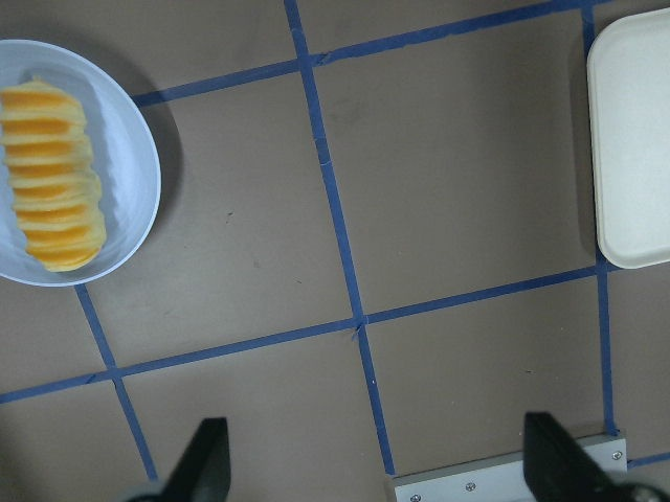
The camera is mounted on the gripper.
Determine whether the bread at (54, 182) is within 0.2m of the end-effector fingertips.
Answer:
No
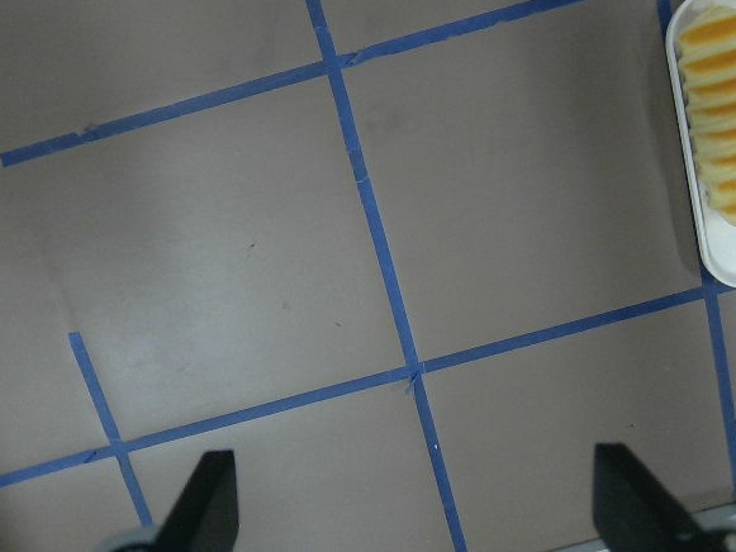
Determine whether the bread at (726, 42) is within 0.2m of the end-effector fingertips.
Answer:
No
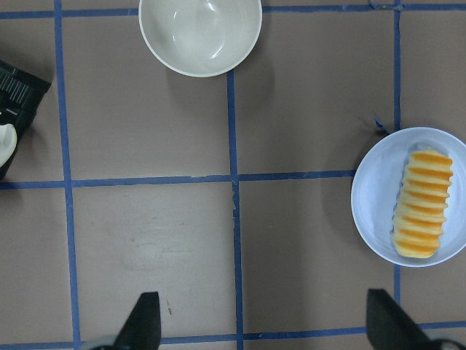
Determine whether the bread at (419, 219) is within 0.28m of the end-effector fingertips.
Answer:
No
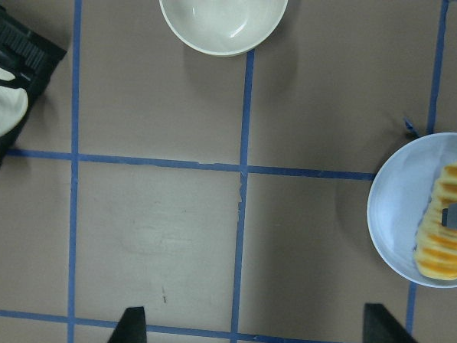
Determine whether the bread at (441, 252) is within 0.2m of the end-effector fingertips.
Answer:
No
